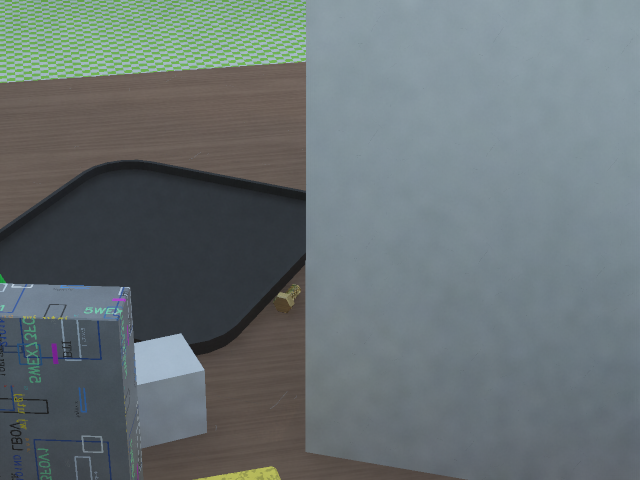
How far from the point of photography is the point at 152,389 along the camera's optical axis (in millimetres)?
935

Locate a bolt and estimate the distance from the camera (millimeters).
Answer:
[286,299], 1117 millimeters

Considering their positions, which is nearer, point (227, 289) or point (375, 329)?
point (375, 329)

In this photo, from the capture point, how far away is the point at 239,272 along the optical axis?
1181 millimetres

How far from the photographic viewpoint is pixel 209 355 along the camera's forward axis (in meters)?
1.064

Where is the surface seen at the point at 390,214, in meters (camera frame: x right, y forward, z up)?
(0.045, 0.847, 0.016)

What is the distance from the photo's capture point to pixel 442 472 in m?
0.927

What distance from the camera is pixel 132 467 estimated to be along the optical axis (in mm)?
840

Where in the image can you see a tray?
(165, 245)

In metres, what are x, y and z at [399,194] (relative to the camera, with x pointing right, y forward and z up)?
(0.050, 0.839, 0.029)

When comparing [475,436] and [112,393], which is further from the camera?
[475,436]

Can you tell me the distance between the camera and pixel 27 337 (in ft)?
2.585

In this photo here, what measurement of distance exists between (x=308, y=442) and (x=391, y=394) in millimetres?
78

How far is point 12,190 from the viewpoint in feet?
4.383

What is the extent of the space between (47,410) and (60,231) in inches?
18.06

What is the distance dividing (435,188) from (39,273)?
475 mm

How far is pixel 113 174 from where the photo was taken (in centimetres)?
136.4
